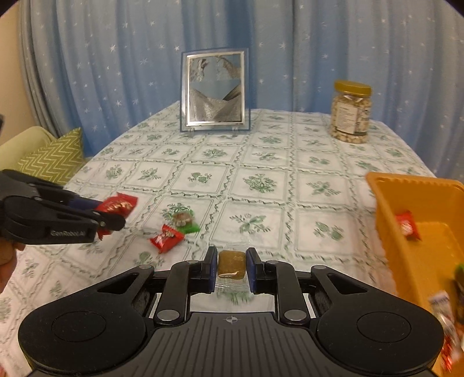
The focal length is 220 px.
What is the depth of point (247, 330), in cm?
5.1
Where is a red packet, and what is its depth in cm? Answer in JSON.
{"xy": [117, 204], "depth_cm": 21.2}
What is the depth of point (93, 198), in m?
0.347
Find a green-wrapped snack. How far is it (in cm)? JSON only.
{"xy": [184, 222], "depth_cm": 26.5}
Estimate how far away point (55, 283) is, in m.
0.203
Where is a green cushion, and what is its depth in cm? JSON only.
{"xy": [55, 158], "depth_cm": 71.5}
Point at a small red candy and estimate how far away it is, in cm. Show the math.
Position in the image: (167, 238)
Opposite edges: (155, 247), (176, 229)
Size in the image = sqrt((176 - 155)**2 + (247 - 229)**2) = 28 px
Actual size ~ 3.2 cm
Depth = focal length * actual size / size in the image = 220 * 3.2 / 28 = 25.1 cm
